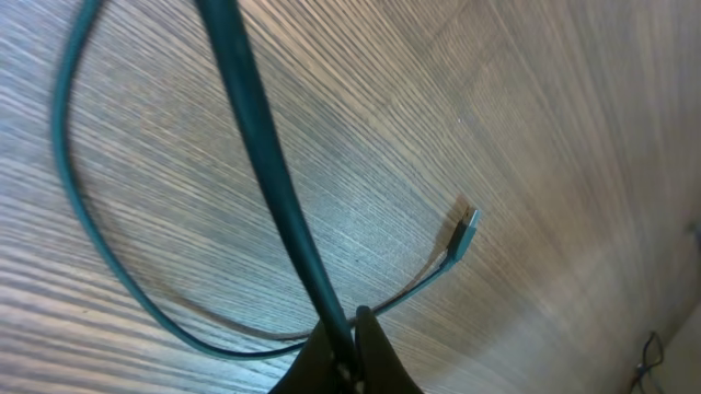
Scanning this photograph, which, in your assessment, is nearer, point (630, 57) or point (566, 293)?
point (630, 57)

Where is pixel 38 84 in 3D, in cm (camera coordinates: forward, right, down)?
(11.6, -10.3, -3.7)

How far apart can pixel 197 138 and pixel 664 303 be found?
31.14 inches

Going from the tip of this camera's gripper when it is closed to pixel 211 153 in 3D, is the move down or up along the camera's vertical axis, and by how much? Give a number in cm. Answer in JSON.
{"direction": "up", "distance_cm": 5.3}

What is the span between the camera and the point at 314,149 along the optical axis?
0.174 metres

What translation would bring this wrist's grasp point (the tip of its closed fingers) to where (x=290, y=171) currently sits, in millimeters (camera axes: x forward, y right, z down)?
(77, -28, -47)

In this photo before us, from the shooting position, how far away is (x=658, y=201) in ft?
1.381

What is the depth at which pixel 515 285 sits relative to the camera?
0.324 m

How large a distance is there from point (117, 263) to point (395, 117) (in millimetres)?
147

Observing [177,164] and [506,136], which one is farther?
[506,136]

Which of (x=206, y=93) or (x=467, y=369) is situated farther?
(x=467, y=369)

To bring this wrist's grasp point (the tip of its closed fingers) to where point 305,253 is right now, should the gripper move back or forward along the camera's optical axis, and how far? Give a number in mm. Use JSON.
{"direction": "back", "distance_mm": 32}

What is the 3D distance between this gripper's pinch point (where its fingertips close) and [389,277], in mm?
144

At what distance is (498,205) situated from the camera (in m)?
0.265

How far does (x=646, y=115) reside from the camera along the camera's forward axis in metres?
0.327

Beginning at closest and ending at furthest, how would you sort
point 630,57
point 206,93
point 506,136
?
point 206,93
point 506,136
point 630,57

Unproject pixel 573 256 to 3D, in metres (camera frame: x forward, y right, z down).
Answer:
(0.362, 0.228, 0.060)

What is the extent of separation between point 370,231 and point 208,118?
11.0 cm

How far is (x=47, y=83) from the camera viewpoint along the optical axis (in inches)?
4.60

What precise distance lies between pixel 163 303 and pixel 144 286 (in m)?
0.014

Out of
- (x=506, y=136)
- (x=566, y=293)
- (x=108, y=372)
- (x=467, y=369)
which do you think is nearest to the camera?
(x=108, y=372)

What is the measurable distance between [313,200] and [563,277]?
1.034ft

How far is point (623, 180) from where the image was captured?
35.4 centimetres

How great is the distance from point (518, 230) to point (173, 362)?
10.28 inches

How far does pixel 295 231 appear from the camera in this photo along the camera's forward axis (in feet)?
0.201

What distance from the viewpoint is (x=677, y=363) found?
0.749 m

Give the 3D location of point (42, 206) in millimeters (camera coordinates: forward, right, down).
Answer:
(129, -113, 3)
